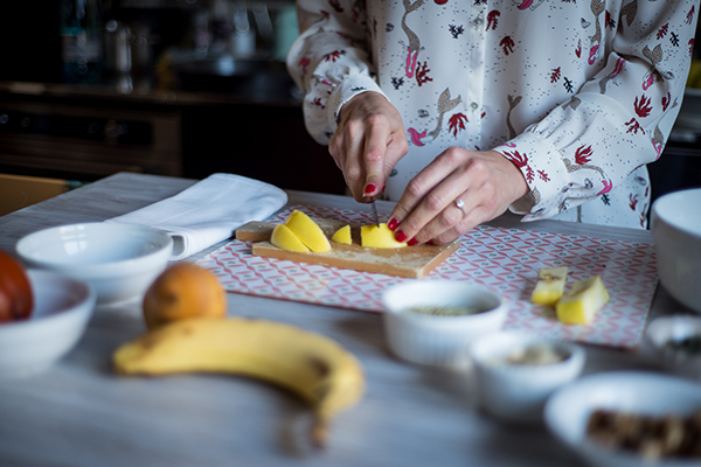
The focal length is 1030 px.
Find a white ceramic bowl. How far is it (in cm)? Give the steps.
Location: (101, 256)
Edges: (16, 246), (167, 262)
Apparent size = sqrt((167 - 16)^2 + (262 - 246)^2) = 152 px
Physical size ≈ 12.6 cm
Distance = focal length * physical size / apparent size = 1030 * 12.6 / 152 = 85.4 cm
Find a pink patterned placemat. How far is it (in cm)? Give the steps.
Location: (471, 265)
Edges: (198, 262), (653, 286)
Apparent size = sqrt((653 - 198)^2 + (286 - 262)^2) = 456 px
Physical size ≈ 41.0 cm
Distance = focal length * physical size / apparent size = 1030 * 41.0 / 456 = 92.6 cm
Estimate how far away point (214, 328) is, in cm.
72.3
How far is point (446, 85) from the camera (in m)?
1.206
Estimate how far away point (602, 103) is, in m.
1.065
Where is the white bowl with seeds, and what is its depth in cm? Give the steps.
Location: (438, 320)
Edges: (384, 326), (506, 311)
Apparent size = sqrt((506 - 384)^2 + (326 - 311)^2) = 123 px
Physical size ≈ 9.0 cm
Distance = focal length * physical size / apparent size = 1030 * 9.0 / 123 = 75.4 cm
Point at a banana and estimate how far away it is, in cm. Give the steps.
Location: (252, 360)
Edges: (122, 346), (362, 381)
Apparent size = sqrt((362 - 122)^2 + (381 - 346)^2) = 243 px
Physical size ≈ 17.0 cm
Distance = focal length * physical size / apparent size = 1030 * 17.0 / 243 = 72.1 cm
